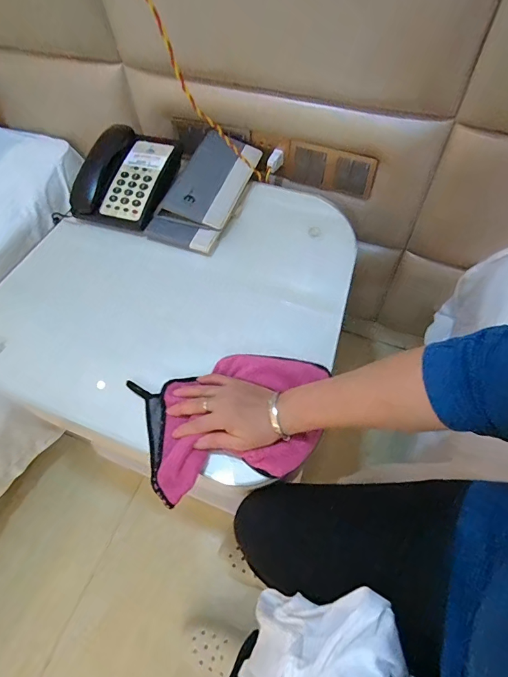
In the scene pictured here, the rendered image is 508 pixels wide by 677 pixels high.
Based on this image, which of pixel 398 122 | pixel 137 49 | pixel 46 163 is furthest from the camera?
pixel 46 163

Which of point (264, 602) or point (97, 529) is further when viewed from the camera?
point (97, 529)

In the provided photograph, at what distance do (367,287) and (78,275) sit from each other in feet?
2.198

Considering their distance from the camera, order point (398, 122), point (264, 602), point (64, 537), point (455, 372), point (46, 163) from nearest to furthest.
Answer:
1. point (455, 372)
2. point (264, 602)
3. point (398, 122)
4. point (46, 163)
5. point (64, 537)

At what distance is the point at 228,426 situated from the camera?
51.5cm

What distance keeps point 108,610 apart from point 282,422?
2.662 feet

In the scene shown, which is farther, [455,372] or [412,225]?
[412,225]

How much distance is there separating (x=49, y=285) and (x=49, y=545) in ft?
2.330

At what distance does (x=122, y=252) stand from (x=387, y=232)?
22.06 inches

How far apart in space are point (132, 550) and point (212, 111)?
3.372ft

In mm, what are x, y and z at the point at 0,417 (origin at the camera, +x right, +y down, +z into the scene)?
(-552, 173, 874)

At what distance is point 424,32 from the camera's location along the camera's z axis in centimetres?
69.7

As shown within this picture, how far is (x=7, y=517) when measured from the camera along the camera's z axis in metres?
1.006

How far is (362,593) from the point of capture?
0.429 m

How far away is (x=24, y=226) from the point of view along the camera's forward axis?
2.836 ft

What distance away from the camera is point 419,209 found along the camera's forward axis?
81.1 centimetres

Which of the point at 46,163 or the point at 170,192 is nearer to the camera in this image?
the point at 170,192

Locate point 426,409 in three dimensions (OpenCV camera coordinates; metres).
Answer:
(0.181, 0.075, 0.420)

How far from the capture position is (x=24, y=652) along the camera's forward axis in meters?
0.922

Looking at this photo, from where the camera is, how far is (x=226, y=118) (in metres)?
0.792

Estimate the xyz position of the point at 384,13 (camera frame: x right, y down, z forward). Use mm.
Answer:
(224, -556, 686)

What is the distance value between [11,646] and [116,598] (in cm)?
24.5

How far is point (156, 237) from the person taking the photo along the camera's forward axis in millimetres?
732
